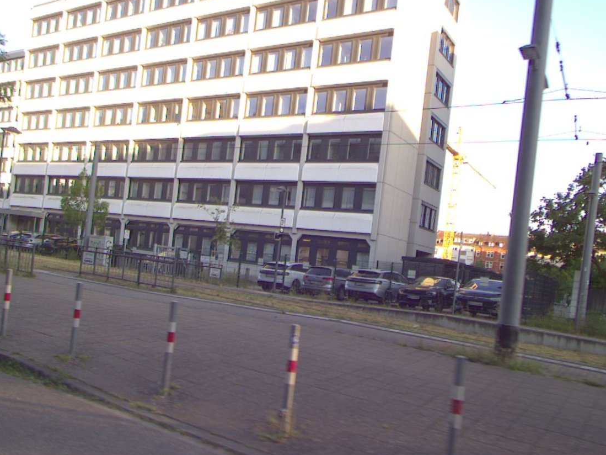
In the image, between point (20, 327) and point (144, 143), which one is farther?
point (144, 143)

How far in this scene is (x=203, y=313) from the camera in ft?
36.6

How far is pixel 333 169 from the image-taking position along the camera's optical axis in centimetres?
3663

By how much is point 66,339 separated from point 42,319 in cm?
153

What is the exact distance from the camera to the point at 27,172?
5565cm

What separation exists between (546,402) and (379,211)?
2840 cm

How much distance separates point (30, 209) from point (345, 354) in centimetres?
5503

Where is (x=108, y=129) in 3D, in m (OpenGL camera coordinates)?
(-17.62, 8.45, -49.59)

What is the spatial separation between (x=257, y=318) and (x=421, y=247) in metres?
31.3

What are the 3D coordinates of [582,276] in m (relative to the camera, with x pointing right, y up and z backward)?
(12.06, -2.06, -23.66)

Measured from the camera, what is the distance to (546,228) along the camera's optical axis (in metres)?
25.7

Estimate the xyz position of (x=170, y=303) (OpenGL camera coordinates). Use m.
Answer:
(-3.10, -1.72, -12.57)

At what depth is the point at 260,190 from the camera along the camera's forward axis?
40396mm

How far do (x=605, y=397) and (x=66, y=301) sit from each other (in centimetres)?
972

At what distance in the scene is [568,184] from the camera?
77.0 ft

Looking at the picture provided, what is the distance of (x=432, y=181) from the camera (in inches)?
1675

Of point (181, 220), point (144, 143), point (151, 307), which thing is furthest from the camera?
point (144, 143)

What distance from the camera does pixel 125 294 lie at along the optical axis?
45.6 feet

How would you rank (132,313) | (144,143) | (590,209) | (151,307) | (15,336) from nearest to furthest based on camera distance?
(15,336) → (132,313) → (151,307) → (590,209) → (144,143)

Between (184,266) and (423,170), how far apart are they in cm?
2020

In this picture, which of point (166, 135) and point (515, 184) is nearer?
point (515, 184)

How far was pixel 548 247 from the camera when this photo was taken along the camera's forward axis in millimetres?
25029

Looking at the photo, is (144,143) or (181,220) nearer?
(181,220)
